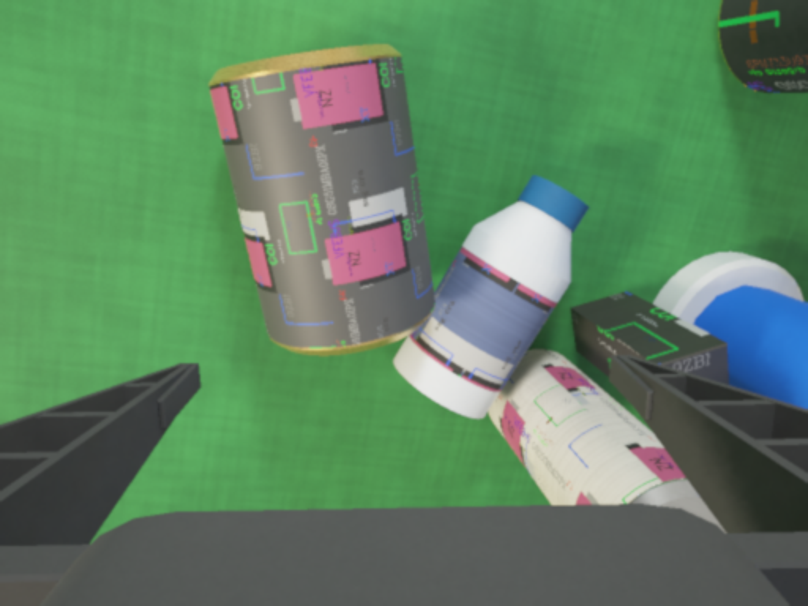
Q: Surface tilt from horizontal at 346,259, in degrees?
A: 1
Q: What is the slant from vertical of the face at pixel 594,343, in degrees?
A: 0
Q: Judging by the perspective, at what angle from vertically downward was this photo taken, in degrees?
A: 21
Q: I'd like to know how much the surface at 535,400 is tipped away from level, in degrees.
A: 90
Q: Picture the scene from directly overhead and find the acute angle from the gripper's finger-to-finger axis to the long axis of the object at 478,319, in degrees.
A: 58
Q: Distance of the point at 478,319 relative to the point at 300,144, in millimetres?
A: 110
